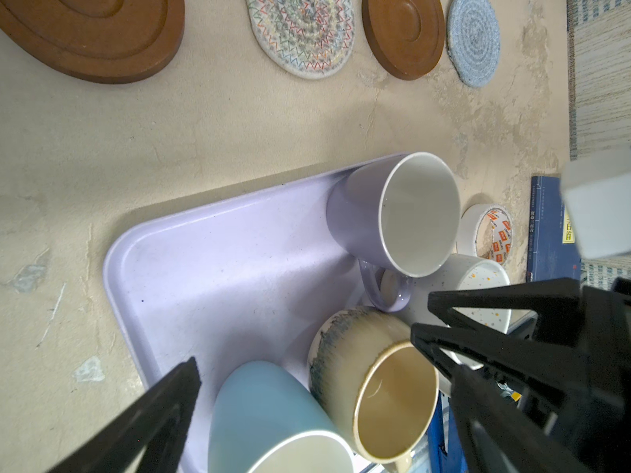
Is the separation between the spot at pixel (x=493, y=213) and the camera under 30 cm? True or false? False
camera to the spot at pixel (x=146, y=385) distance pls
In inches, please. 7.6 in
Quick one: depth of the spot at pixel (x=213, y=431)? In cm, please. 17.8 cm
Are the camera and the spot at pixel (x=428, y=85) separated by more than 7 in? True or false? True
